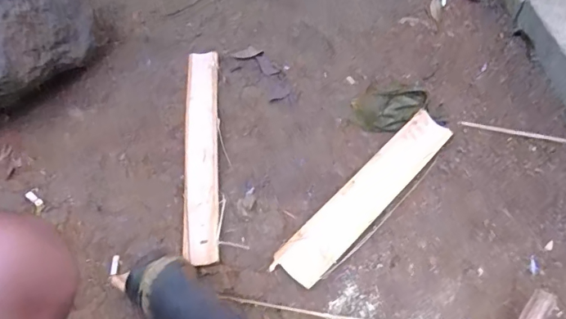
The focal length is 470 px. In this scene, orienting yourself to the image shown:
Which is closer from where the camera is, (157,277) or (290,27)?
(157,277)

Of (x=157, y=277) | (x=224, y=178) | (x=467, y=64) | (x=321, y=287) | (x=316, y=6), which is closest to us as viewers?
(x=157, y=277)

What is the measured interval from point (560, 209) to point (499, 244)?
0.104 meters

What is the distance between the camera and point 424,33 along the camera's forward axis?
85.3 centimetres

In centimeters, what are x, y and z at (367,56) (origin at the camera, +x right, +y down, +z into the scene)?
(15.3, -18.7, 84.3)

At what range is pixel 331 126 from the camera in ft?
2.549

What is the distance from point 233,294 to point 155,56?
18.70 inches

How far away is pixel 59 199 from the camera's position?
0.742 metres

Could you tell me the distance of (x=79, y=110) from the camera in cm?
83.3

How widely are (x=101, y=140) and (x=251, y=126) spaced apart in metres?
0.259

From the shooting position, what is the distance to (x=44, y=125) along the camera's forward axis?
0.816 metres

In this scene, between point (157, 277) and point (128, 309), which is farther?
point (128, 309)

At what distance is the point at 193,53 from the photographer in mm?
857

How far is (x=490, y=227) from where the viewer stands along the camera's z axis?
669 millimetres

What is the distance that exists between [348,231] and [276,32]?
0.426 metres

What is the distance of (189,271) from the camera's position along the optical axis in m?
0.585

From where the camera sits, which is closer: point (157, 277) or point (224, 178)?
point (157, 277)

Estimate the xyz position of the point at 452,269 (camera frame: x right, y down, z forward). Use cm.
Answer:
(23.4, 15.2, 64.2)

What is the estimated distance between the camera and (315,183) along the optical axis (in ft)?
2.357

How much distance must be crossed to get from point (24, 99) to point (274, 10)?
492 mm

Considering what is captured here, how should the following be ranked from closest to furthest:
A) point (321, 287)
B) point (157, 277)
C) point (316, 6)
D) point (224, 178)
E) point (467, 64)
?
point (157, 277) < point (321, 287) < point (224, 178) < point (467, 64) < point (316, 6)

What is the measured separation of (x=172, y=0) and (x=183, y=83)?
22.8 cm

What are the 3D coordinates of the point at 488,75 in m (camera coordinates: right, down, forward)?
(0.352, -0.144, 0.798)
